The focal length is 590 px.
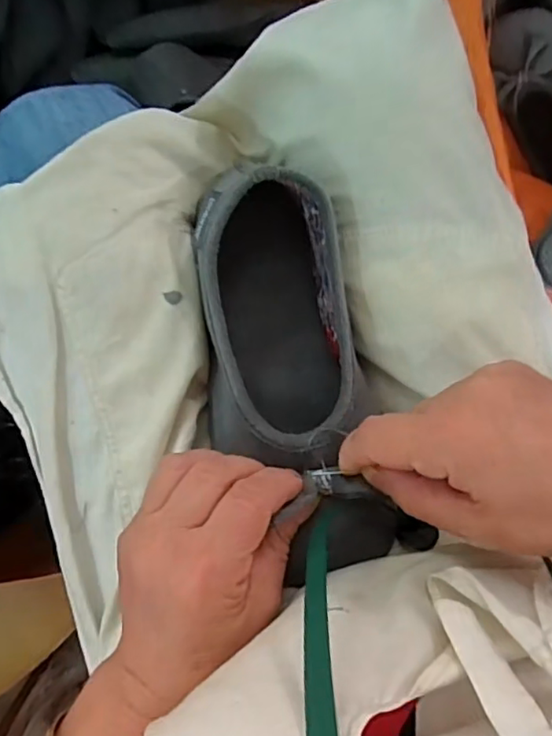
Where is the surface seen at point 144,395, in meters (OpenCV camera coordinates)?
(-0.071, 0.015, 0.319)

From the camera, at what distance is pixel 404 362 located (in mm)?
331

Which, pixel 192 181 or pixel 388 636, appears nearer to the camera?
pixel 388 636

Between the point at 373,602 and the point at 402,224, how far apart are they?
190mm

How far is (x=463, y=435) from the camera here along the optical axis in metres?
0.235

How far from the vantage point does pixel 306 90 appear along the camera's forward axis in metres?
0.319

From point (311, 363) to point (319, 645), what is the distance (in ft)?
0.604

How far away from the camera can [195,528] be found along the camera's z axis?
251 mm

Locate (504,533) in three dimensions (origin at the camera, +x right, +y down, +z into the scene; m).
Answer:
(0.092, 0.067, 0.238)

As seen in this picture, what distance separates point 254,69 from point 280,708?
31.6 cm

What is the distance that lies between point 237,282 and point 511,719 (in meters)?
0.253

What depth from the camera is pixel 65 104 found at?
0.310m

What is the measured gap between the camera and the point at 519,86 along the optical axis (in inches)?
24.89

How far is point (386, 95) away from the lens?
30.6 cm

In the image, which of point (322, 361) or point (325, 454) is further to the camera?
point (322, 361)

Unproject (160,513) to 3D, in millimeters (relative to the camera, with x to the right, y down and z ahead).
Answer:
(-51, 64, 260)

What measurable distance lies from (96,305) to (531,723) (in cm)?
25.9

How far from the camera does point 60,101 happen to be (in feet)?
1.018

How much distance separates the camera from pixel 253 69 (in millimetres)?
336

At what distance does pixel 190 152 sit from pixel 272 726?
30.0 cm

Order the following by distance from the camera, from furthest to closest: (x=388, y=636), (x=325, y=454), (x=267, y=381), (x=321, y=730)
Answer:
(x=267, y=381) > (x=325, y=454) > (x=388, y=636) > (x=321, y=730)

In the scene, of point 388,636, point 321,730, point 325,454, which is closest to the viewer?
point 321,730

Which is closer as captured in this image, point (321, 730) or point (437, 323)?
point (321, 730)
